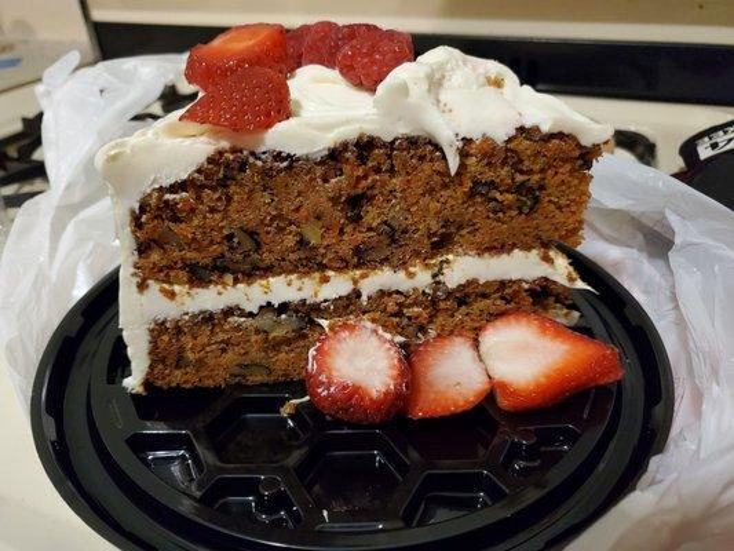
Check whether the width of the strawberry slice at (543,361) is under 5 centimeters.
yes
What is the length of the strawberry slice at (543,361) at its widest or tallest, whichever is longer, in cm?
about 3.8 centimeters
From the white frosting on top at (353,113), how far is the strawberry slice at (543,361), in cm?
about 8.2 centimeters
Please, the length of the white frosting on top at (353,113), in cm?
about 12.9 centimeters
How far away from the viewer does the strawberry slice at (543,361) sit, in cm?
about 30.4 centimeters
